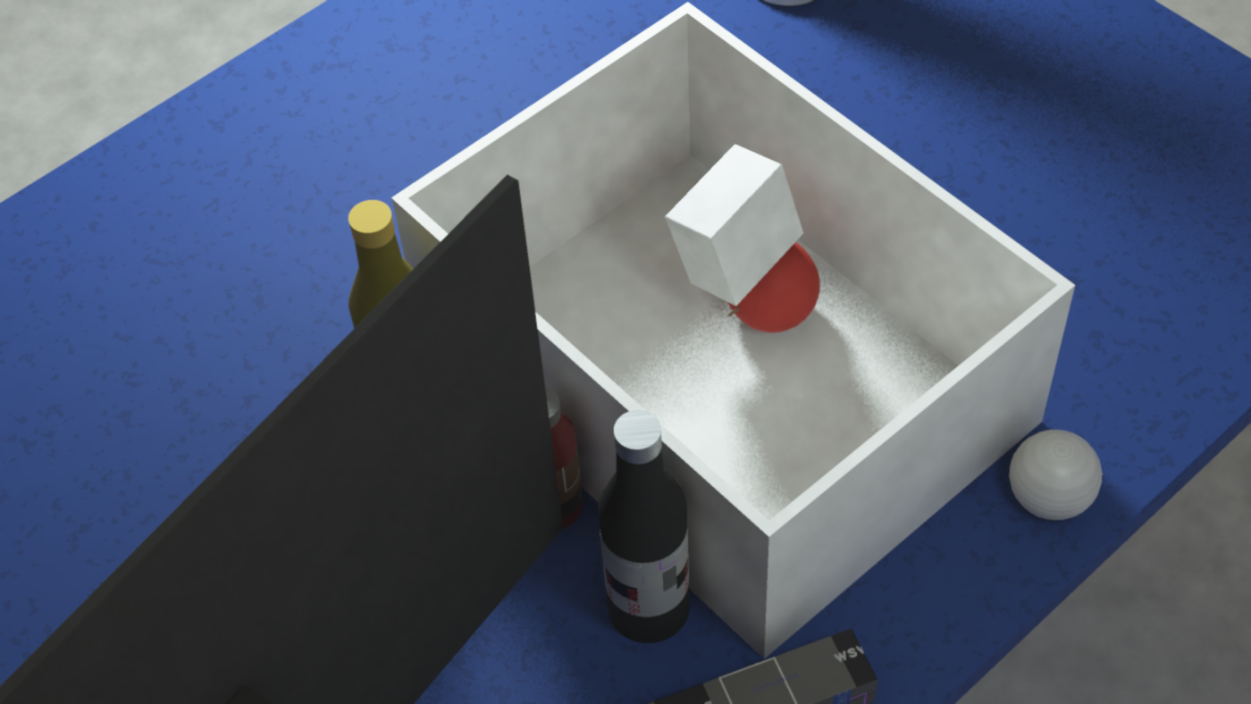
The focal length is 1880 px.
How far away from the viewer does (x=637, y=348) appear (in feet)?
4.968

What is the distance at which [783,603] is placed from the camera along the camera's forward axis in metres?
1.306

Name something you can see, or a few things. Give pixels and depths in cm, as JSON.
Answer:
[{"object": "box", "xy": [734, 224], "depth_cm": 139.7}]

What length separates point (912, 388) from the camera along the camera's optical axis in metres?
1.480

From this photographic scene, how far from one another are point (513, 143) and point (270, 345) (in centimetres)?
27.0

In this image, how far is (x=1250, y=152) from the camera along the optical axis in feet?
5.303

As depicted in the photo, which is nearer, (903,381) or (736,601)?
(736,601)

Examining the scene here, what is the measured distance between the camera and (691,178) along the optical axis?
5.317 feet

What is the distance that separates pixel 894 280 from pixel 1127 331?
0.194 m

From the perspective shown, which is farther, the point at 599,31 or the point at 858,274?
the point at 599,31

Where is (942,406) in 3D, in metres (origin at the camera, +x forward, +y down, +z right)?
(1.287, 0.037, 0.216)

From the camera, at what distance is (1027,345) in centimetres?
133.1

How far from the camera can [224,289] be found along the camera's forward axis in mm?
1572

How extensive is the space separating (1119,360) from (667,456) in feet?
1.413

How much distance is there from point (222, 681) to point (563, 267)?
62.3 cm

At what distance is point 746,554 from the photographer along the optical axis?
1.260 meters

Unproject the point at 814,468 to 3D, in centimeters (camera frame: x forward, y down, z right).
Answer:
(144.0, 8.9, 14.4)

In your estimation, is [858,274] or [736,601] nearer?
[736,601]
